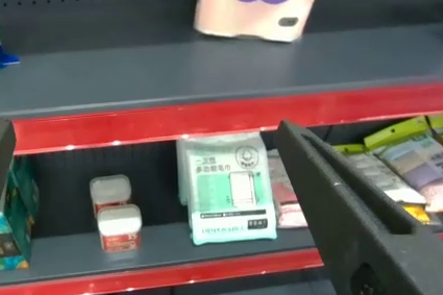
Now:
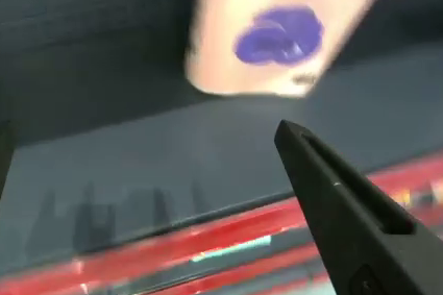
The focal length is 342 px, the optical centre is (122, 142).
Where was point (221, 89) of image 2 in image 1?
[220, 30]
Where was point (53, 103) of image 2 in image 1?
[82, 32]
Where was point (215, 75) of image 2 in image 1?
[213, 15]
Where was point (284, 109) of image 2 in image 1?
[270, 48]
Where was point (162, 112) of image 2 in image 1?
[168, 42]
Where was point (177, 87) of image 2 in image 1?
[184, 31]
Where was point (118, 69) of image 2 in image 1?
[138, 19]
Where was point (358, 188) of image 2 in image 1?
on the gripper
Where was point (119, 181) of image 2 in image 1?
[125, 73]
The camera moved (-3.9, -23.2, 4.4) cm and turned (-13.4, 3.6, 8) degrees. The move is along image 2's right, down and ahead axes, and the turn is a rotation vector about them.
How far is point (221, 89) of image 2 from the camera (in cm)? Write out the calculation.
Match in image 1: (220, 30)
Lens distortion: small
Without the rotation = (220, 30) rotated by (13.4, -3.6, -8) degrees = (183, -78)
Parallax in y = -78 - 89 = -167 px
Pixels from centre = -78 - 142 = -220 px
Depth = (focal length * move down - pixels from centre * move ahead) / parallax = (342 * (-23.2) - (-220) * 4.4) / (-167) = (-7934.4 - (-968)) / (-167) = -6966.4 / (-167) = 41.7 cm
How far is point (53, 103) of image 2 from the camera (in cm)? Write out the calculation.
Match in image 1: (82, 32)
Lens distortion: small
Without the rotation = (82, 32) rotated by (13.4, -3.6, -8) degrees = (31, -58)
Parallax in y = -58 - 103 = -161 px
Pixels from centre = -58 - 142 = -200 px
Depth = (focal length * move down - pixels from centre * move ahead) / parallax = (342 * (-23.2) - (-200) * 4.4) / (-161) = (-7934.4 - (-880)) / (-161) = -7054.4 / (-161) = 43.8 cm
